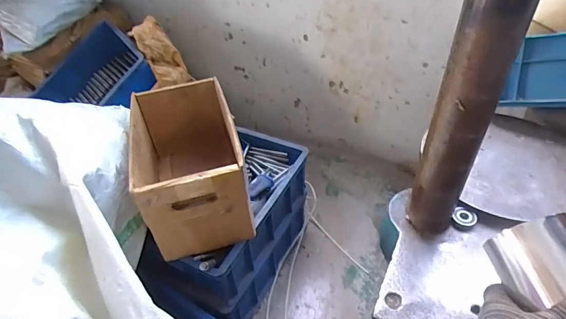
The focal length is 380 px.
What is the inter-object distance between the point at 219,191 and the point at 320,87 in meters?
0.69

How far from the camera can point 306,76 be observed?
1225mm

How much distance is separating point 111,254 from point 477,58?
504 millimetres

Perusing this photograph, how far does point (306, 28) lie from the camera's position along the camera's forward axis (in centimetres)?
112.6

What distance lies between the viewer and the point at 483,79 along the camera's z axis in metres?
0.40

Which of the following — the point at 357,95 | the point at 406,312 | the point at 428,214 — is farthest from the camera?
the point at 357,95

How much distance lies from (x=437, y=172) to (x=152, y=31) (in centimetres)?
94.2

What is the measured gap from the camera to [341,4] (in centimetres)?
103.9

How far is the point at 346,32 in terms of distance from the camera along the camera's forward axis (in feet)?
3.56

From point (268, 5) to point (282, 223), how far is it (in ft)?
2.11

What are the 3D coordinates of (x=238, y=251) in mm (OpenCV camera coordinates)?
(-90, 184, 749)

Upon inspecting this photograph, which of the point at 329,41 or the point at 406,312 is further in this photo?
the point at 329,41

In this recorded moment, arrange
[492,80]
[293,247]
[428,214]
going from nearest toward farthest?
[492,80]
[428,214]
[293,247]

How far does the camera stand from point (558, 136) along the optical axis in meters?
0.68

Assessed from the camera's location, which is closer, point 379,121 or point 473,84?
point 473,84

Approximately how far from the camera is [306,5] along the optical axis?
109.0 centimetres

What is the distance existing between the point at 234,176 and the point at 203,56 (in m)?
0.84

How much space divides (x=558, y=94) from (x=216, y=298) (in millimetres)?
750

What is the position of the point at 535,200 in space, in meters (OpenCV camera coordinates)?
(0.383, 0.063, 0.571)

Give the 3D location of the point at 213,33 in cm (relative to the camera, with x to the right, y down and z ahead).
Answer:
(-23.5, -42.9, 127.7)

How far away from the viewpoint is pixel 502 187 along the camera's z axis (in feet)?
1.95

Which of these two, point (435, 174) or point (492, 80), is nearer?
point (492, 80)

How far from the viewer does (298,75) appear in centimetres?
124.0
